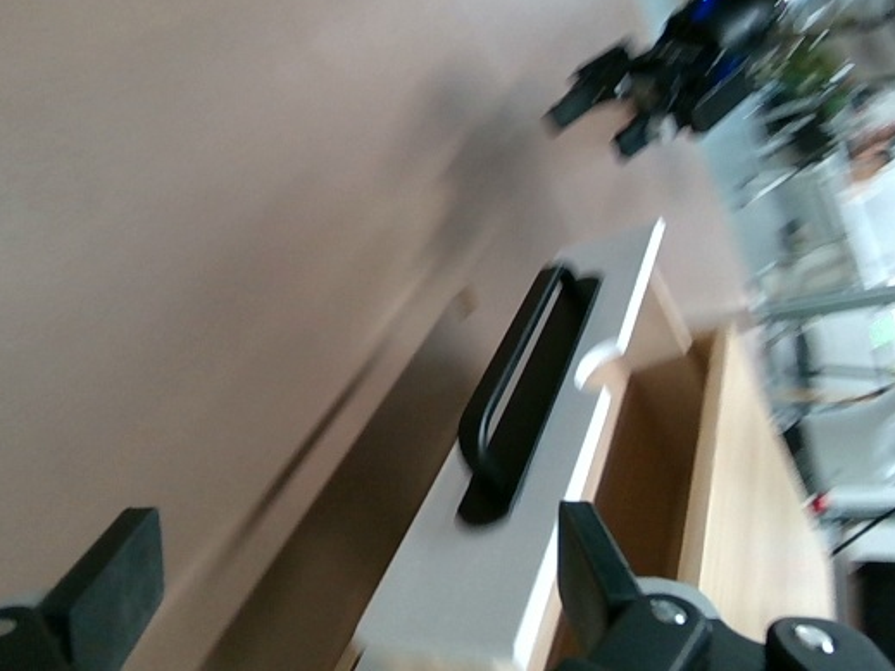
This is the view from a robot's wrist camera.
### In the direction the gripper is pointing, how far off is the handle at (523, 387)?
Roughly 18.0 cm.

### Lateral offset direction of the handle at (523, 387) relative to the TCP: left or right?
Right.

